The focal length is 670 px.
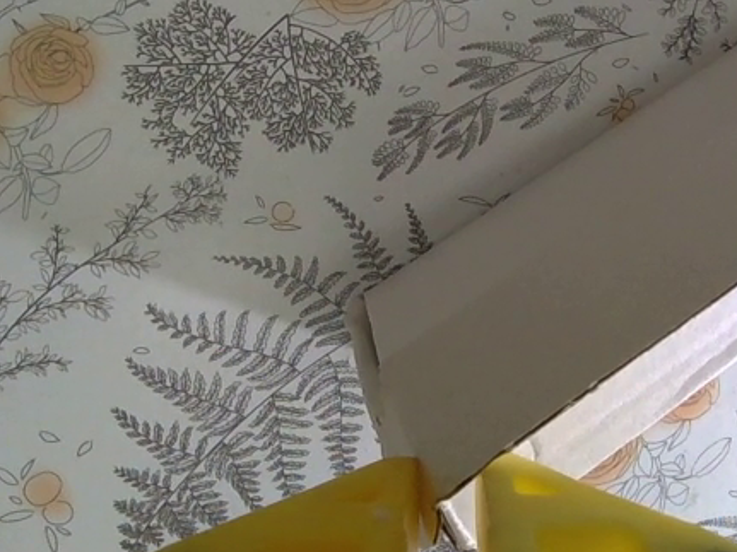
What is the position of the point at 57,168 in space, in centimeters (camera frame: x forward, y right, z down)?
(23.3, -10.4, -3.7)

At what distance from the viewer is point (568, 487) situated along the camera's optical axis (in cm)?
7.9

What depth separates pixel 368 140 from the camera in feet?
0.767

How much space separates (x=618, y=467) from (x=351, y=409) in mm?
104

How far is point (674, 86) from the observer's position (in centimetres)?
23.4

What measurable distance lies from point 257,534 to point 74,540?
204mm

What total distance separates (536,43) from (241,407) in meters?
0.167

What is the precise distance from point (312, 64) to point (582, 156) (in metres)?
0.099

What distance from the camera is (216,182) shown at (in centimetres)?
23.4

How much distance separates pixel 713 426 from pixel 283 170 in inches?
7.45

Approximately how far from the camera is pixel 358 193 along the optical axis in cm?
23.6

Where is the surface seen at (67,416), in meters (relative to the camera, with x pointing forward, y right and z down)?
(0.241, -0.102, 0.048)

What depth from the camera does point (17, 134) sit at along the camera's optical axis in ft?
0.760

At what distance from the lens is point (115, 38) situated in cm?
22.9

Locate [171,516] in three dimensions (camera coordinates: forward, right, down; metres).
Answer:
(0.246, -0.068, 0.085)

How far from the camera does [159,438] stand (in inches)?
9.57

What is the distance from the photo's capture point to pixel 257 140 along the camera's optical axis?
23.3 centimetres

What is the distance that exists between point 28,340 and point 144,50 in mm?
106
